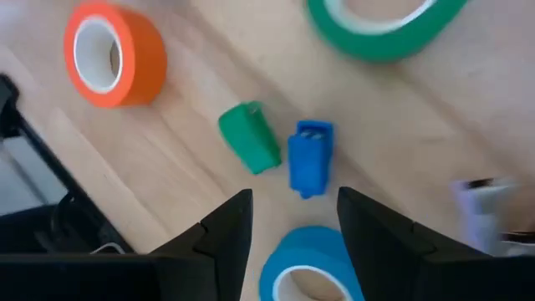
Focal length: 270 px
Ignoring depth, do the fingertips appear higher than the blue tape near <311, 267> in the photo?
Yes.
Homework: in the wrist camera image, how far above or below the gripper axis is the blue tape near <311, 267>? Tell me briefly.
Nudge it 4.9 cm down.
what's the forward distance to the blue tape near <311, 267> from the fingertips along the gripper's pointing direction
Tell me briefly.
1.4 cm ahead.
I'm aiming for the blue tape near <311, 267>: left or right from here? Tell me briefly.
From what I can see, right.
